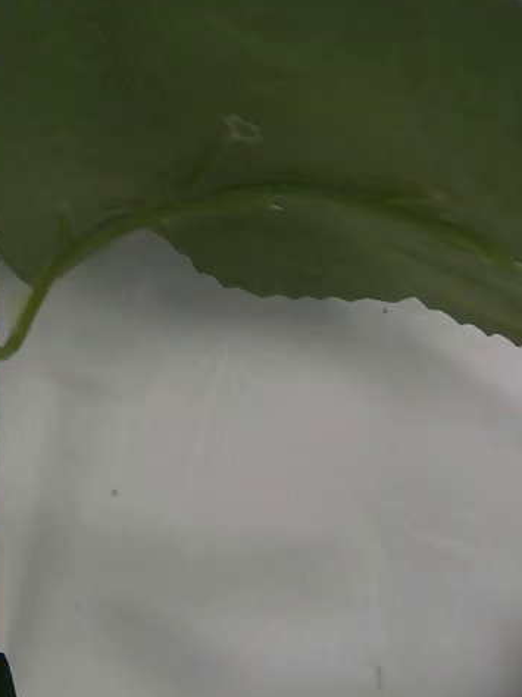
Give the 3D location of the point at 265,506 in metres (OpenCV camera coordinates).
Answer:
(0.001, 0.040, 0.144)

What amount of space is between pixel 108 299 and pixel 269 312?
37 millimetres

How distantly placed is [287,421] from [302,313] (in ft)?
0.086

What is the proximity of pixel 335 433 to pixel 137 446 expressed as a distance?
0.159ft

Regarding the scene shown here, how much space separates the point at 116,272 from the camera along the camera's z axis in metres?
0.130

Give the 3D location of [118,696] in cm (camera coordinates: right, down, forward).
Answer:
(-4.1, 10.0, 15.9)

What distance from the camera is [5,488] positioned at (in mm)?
143

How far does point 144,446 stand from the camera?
0.140 meters

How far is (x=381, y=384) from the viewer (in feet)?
0.446

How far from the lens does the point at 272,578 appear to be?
0.149m

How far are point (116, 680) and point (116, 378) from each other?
0.090 meters

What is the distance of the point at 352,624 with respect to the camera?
15.3 centimetres

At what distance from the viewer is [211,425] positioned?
0.454 feet

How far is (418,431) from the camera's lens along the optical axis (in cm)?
13.9

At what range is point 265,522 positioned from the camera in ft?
0.476

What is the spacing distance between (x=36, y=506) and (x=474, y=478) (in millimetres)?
110

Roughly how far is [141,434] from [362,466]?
2.14 inches

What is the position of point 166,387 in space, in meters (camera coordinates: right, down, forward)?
(-0.022, 0.009, 0.136)
